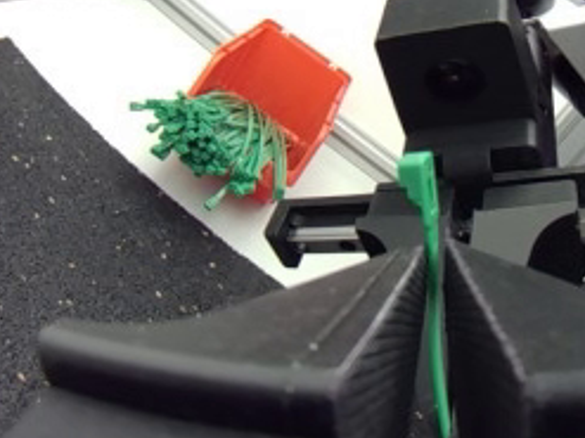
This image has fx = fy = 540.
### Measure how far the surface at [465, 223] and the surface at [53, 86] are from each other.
497 millimetres.

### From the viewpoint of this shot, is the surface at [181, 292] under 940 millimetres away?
Yes.

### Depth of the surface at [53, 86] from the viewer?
531 millimetres.

